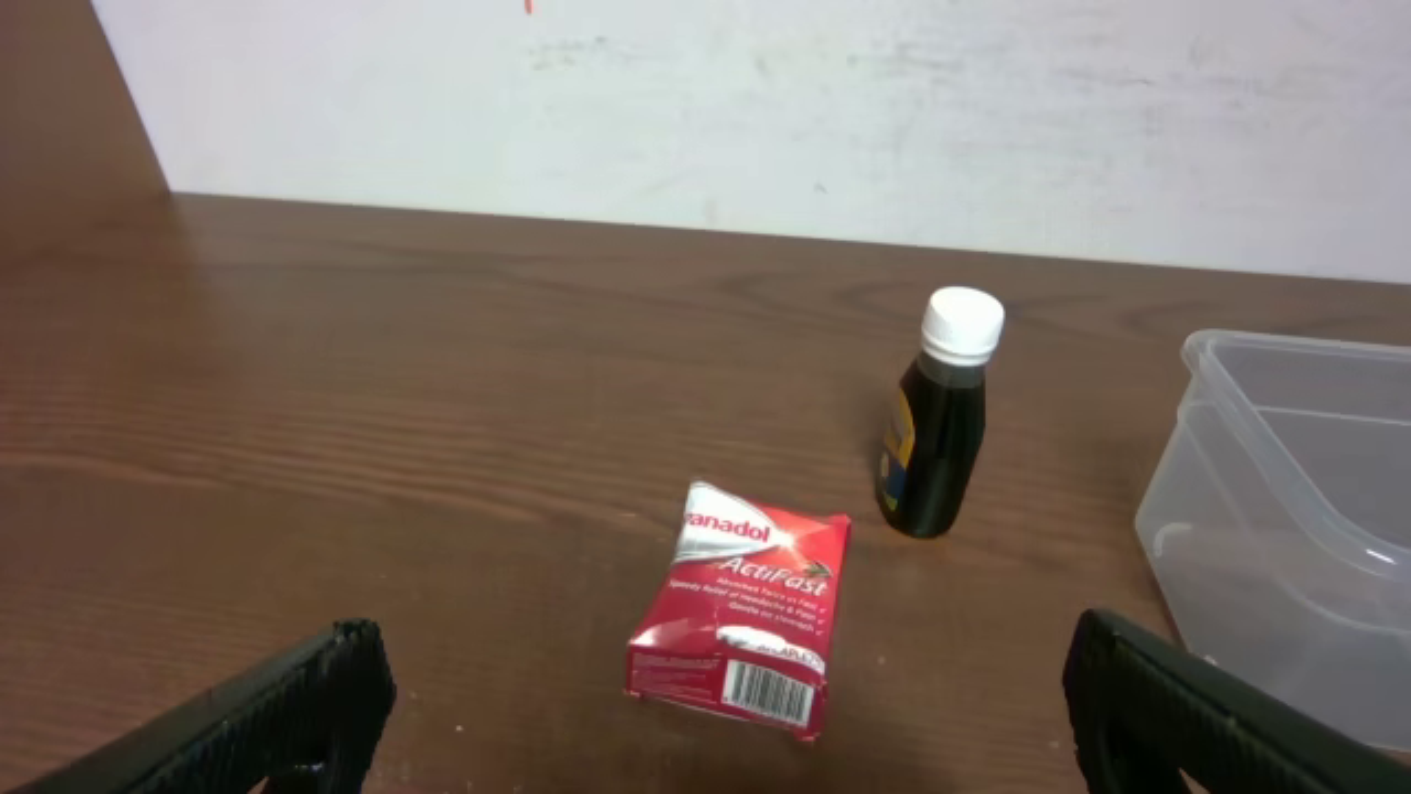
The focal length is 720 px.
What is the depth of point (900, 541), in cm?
32.9
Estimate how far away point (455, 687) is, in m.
0.26
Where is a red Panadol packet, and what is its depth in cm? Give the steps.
Pixel: (728, 649)
Edges: (718, 713), (767, 507)
Apparent size = sqrt((767 - 718)**2 + (713 - 507)**2) = 212 px
Real size ~ 7.8 cm
Depth = focal length * real size / apparent size = 720 * 7.8 / 212 = 26.5 cm
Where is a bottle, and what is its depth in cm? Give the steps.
Pixel: (933, 433)
Edges: (897, 398), (981, 425)
Apparent size = sqrt((981 - 897)**2 + (425 - 398)**2) = 88 px
Real size ~ 3.5 cm
Depth = focal length * real size / apparent size = 720 * 3.5 / 88 = 28.6 cm
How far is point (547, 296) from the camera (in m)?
0.50
